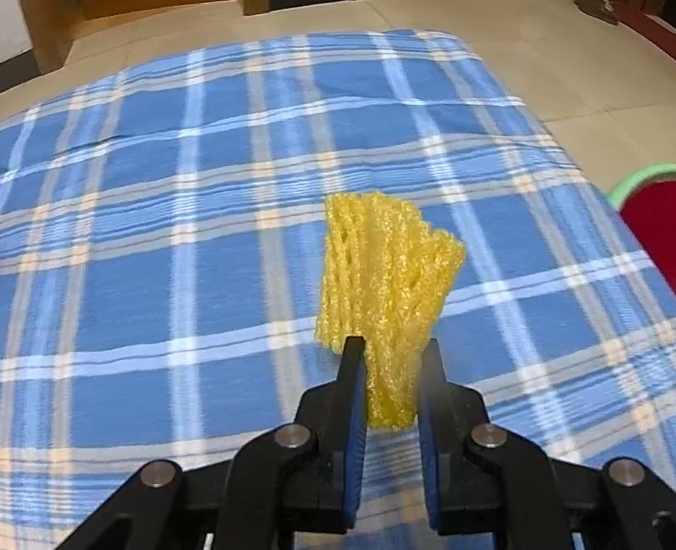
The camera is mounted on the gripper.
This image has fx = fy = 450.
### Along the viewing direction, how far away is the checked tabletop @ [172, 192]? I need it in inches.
9.5 inches

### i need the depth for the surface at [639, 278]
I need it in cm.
20.7 centimetres

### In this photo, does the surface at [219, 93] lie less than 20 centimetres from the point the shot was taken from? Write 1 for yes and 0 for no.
0

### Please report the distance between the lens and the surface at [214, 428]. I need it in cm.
17.2 centimetres

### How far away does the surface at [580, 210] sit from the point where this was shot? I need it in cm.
23.3 centimetres

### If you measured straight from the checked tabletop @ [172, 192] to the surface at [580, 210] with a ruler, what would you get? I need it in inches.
9.4 inches

